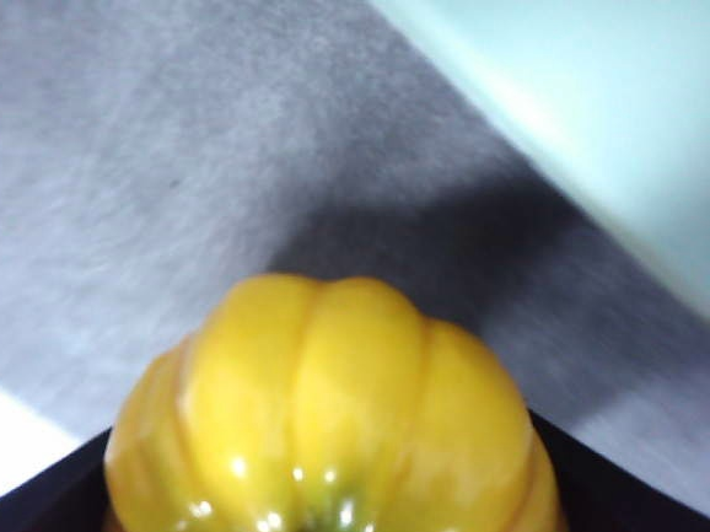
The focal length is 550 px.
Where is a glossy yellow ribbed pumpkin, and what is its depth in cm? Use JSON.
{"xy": [332, 435], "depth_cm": 7.3}
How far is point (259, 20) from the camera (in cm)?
11.3
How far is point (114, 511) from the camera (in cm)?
8.8
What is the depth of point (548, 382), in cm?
14.1
